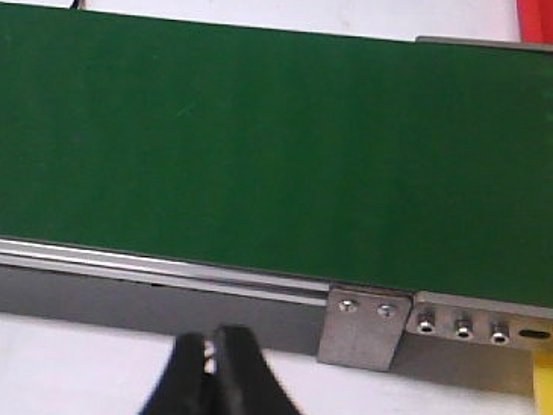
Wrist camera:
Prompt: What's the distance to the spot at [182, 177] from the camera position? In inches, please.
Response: 13.1

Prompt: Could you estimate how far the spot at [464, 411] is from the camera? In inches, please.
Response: 13.8

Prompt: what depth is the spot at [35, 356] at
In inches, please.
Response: 14.0

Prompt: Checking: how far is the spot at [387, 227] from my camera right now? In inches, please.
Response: 12.7

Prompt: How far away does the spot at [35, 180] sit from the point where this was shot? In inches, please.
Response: 12.9

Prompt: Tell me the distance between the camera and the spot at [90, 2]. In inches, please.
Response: 19.9

